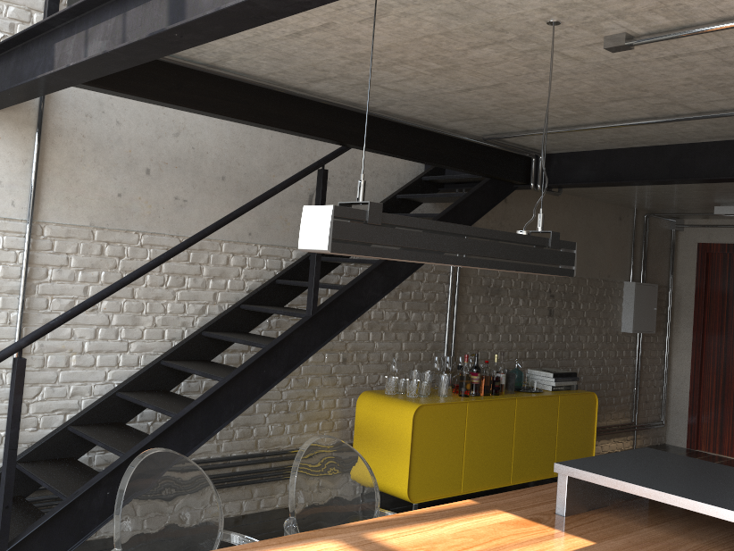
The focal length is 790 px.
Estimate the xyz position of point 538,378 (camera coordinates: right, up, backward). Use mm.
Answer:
(1395, -830, -6484)

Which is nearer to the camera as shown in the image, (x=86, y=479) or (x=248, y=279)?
(x=86, y=479)

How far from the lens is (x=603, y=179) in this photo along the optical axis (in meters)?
4.90

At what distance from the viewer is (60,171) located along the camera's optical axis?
4.18 meters

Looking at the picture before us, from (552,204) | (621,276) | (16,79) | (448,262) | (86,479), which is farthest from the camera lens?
(621,276)

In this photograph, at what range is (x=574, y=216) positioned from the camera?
744 cm

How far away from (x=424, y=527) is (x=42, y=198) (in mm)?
2665

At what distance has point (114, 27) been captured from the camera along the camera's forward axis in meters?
2.74

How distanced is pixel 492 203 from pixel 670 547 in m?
2.81

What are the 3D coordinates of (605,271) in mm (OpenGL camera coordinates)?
(2359, 47, -7841)

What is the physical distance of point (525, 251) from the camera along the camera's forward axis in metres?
2.48

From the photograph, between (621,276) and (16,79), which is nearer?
(16,79)

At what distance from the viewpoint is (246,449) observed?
5.09 meters

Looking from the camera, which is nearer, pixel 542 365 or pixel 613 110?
pixel 613 110

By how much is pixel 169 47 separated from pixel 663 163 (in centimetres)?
318

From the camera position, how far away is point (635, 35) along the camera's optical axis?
2.70m

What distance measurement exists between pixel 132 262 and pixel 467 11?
2659 millimetres

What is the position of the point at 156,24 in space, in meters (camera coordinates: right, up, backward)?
(-0.68, 0.81, -2.50)

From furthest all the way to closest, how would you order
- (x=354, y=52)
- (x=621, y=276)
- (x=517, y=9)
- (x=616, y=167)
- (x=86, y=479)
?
(x=621, y=276) > (x=616, y=167) > (x=86, y=479) > (x=354, y=52) > (x=517, y=9)

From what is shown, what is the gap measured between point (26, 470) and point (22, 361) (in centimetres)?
87

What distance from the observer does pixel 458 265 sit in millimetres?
2276

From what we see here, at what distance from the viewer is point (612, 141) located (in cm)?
464

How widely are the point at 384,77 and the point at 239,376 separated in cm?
161
